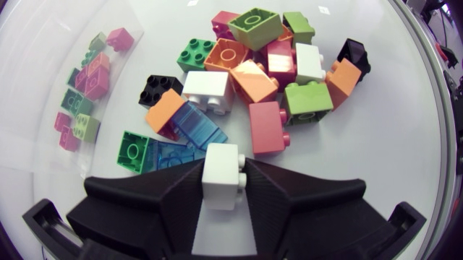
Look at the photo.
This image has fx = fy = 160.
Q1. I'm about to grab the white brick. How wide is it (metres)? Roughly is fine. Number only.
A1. 0.02

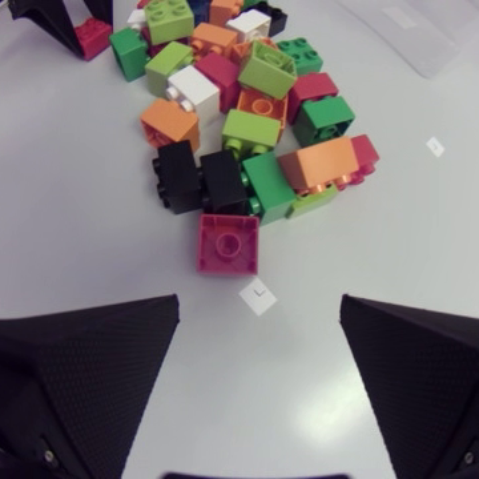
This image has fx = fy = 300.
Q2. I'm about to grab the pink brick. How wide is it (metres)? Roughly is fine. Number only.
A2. 0.03

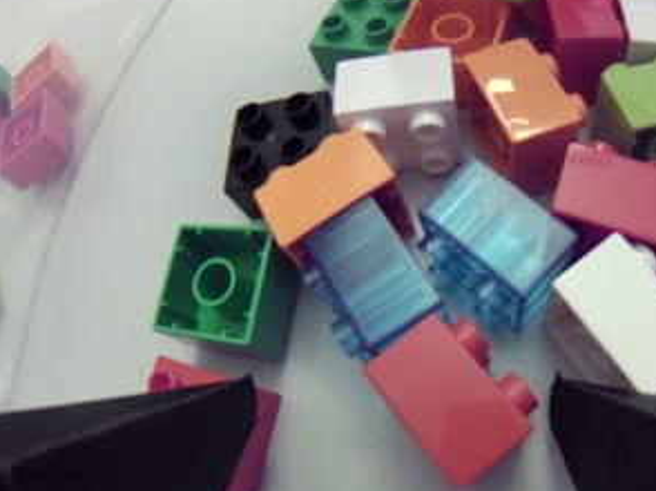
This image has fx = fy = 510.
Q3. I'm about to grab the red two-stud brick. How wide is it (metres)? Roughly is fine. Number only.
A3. 0.02

